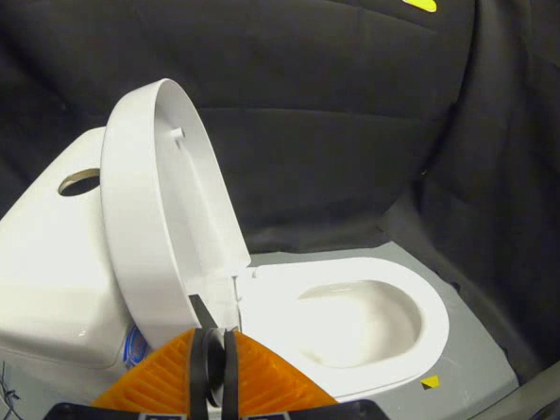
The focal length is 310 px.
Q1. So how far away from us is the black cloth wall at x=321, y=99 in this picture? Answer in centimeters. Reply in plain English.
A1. Depth: 85.2 centimetres.

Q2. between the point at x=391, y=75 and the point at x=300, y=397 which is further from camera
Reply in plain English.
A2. The point at x=391, y=75.

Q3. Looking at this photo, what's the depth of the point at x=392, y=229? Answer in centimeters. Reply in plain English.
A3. 135.0 centimetres or so.

